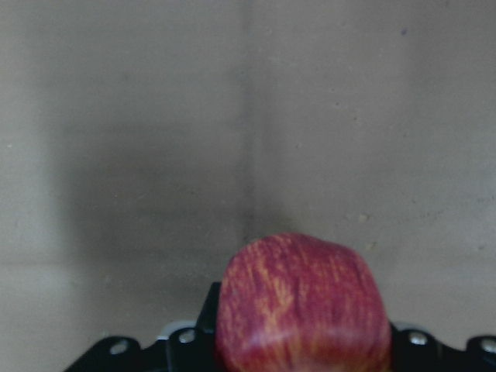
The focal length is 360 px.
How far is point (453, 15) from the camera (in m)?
0.131
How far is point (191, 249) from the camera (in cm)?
16.2
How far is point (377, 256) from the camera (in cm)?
16.2
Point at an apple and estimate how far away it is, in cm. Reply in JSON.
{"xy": [302, 308], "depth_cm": 10.1}
